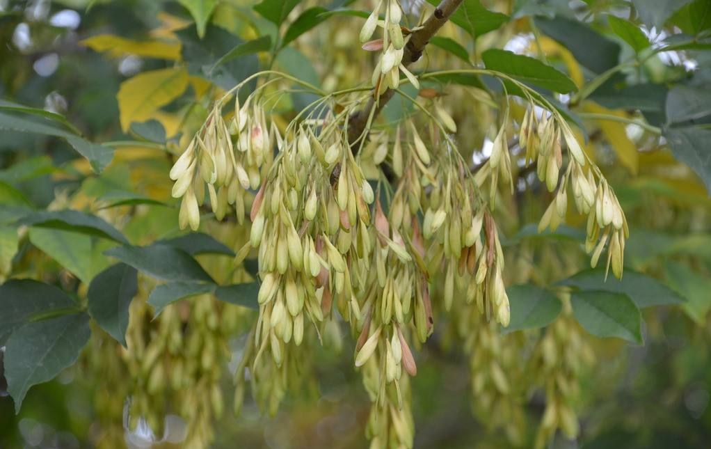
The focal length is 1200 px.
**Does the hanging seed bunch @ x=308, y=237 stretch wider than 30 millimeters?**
Yes.

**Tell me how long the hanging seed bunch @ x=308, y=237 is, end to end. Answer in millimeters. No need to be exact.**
152 millimeters.

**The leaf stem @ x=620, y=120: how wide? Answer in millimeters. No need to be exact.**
3 millimeters.

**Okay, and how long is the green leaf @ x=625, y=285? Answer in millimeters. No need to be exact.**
87 millimeters.

